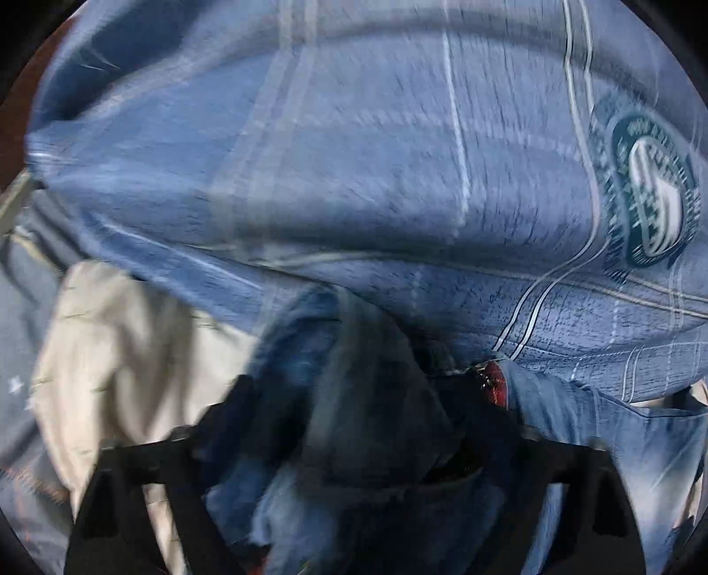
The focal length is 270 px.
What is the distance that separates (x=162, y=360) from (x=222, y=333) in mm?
44

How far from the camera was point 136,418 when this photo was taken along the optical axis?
108mm

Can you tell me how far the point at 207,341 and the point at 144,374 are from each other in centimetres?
4.8

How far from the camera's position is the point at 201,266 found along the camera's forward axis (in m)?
0.146

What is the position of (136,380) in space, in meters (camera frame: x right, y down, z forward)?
(-0.121, 0.043, 0.111)

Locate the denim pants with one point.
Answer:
[354,398]

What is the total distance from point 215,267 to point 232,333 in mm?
43

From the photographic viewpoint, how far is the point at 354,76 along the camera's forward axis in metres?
0.085

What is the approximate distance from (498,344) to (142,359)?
216 mm

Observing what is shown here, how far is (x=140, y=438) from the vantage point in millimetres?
107

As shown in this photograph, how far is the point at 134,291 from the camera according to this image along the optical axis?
4.47 inches

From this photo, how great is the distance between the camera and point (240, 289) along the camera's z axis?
0.484 ft

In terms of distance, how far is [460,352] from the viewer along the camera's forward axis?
0.516ft

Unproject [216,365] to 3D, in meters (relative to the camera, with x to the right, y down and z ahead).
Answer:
(-0.083, 0.038, 0.148)

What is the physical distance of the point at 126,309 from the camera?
0.105 metres
